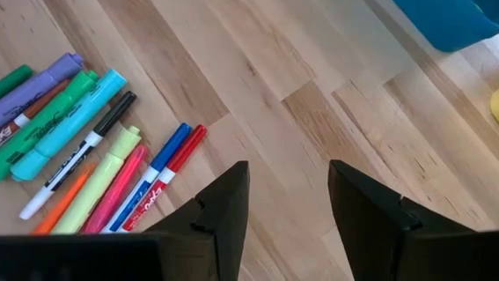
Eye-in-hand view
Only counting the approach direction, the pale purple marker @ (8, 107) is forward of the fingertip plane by 5.7 inches.
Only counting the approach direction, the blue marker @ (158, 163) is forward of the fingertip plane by 4.9 inches.
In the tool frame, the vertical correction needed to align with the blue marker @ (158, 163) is 2.6 inches down.
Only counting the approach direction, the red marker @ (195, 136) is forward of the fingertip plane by 5.5 inches.
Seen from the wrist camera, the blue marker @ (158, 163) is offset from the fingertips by 4.0 inches to the left.
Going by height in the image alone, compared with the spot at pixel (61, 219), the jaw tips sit higher.
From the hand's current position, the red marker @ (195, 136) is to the left.
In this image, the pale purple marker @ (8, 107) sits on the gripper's left.
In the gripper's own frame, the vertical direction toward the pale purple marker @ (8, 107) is down.
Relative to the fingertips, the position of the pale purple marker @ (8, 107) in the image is higher.
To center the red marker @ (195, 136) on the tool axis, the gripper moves 2.8 inches to the left and 1.8 inches down.
